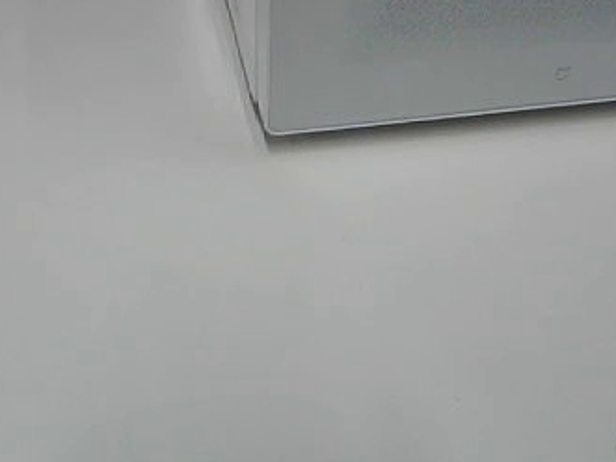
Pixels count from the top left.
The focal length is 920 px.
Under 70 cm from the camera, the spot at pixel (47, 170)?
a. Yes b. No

a. Yes

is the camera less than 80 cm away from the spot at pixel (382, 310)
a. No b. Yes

b. Yes

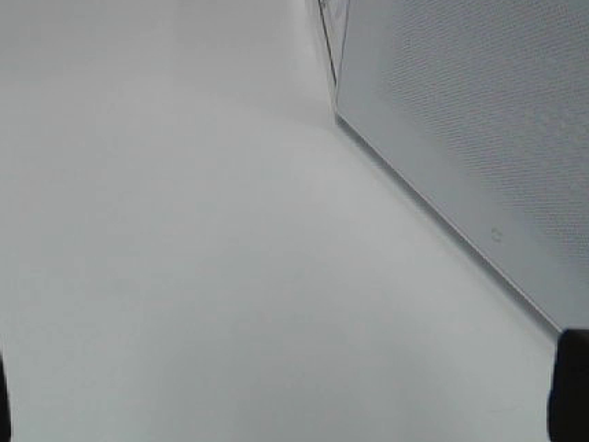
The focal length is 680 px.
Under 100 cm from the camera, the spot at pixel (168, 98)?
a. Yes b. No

a. Yes

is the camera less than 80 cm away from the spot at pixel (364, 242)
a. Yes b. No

a. Yes

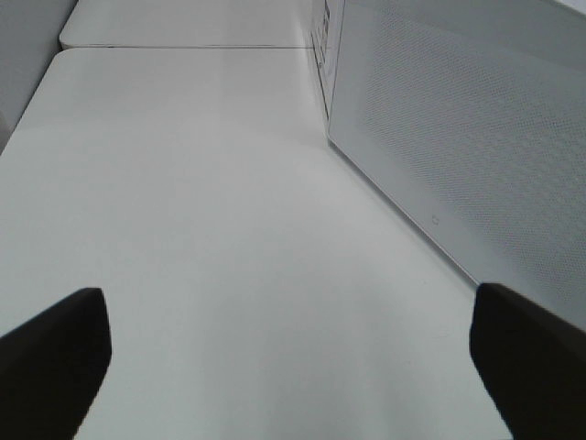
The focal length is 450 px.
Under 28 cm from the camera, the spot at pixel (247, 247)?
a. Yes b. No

b. No

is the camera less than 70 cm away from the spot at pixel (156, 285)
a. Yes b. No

a. Yes

